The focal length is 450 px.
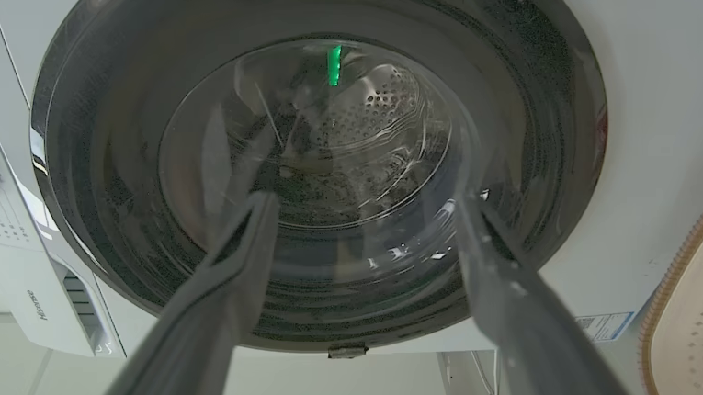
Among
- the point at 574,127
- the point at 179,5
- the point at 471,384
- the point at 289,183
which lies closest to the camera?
the point at 179,5

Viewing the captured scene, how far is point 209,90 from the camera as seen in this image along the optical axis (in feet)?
1.207

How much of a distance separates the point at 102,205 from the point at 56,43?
0.482 feet

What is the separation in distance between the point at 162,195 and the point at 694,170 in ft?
1.851

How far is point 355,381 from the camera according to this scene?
4.745ft

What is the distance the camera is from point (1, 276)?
1.662 feet

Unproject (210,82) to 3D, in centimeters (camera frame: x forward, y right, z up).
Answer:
(36.1, -11.3, 9.3)

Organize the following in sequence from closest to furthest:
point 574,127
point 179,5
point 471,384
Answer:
point 179,5 < point 574,127 < point 471,384

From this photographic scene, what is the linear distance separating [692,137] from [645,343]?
223 millimetres

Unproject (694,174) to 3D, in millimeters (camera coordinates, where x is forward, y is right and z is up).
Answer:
(492, 384, 25)

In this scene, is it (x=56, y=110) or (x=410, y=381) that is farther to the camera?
(x=410, y=381)

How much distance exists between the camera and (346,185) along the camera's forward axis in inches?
19.81

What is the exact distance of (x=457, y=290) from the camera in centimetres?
52.5

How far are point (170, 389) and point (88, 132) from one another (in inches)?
13.49

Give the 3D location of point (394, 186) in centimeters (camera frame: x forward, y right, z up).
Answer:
(50.4, 4.8, 1.3)

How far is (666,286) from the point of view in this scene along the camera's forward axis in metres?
0.447

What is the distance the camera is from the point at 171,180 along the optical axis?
426 mm

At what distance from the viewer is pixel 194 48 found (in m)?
0.327

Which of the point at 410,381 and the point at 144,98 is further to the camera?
the point at 410,381

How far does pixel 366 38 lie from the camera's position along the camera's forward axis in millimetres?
335

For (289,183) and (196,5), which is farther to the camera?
(289,183)

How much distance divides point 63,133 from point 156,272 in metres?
0.177

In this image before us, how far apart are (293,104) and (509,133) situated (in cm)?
20.1
